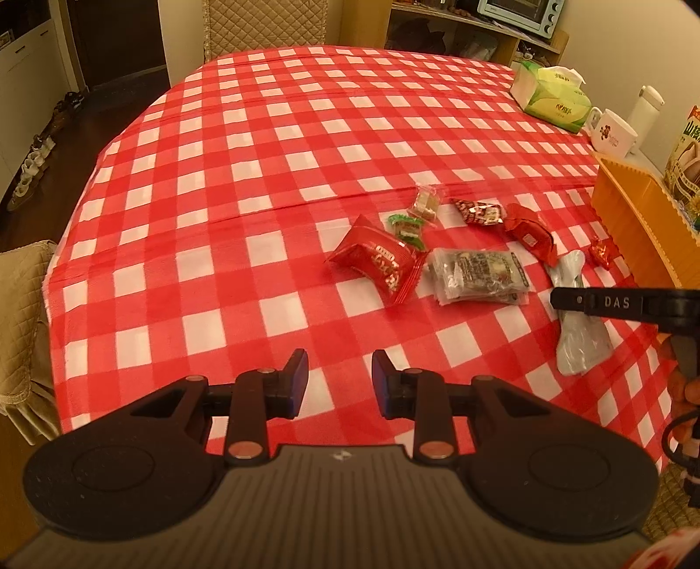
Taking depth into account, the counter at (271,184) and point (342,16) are 123 centimeters apart.
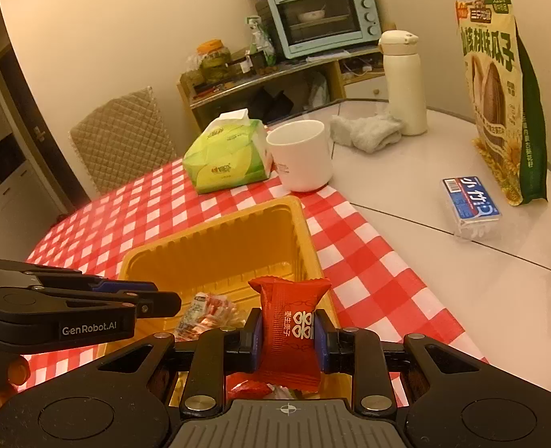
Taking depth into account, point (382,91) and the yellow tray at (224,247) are 115 centimeters apart.
